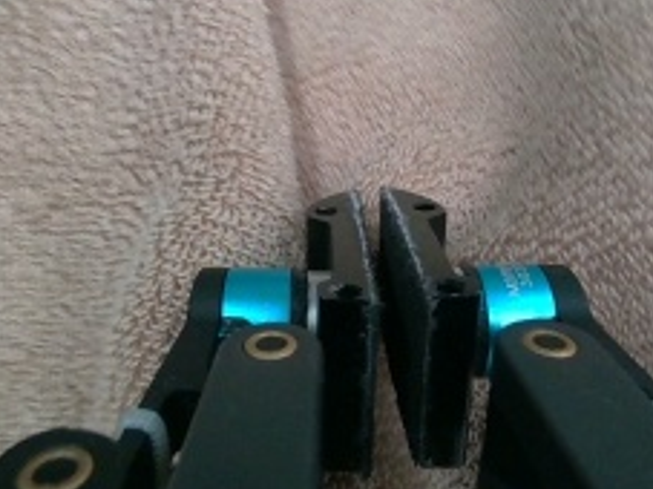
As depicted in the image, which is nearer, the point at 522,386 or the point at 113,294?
the point at 522,386

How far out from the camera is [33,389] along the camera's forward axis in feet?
0.374

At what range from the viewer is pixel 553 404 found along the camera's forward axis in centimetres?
6.3

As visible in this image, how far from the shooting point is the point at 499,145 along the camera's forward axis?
5.98 inches

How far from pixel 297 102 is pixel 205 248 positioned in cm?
4.8

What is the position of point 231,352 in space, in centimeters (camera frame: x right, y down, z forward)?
(-1.1, 1.2, 7.0)

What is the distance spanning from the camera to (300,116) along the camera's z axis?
147mm

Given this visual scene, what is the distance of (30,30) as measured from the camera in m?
0.141

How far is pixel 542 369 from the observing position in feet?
0.222

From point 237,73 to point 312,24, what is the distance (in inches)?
1.24

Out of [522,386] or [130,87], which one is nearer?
[522,386]

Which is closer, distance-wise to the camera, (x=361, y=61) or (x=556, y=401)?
(x=556, y=401)

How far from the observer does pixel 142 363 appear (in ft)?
0.352

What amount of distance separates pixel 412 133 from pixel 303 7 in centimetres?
4.5

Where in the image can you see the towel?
(585, 79)

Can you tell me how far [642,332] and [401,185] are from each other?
58mm

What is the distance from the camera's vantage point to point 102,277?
0.404 ft

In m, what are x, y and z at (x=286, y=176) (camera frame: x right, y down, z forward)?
(-0.009, -0.015, 0.134)
